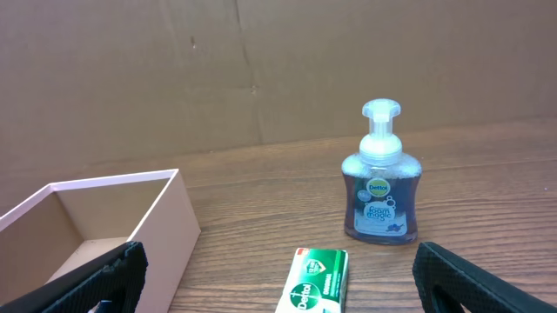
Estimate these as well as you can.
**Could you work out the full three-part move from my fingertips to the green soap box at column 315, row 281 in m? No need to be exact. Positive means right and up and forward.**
[+0.04, -0.14, +0.12]

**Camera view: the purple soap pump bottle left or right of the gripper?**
right

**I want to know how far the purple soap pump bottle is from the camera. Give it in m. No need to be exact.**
0.28

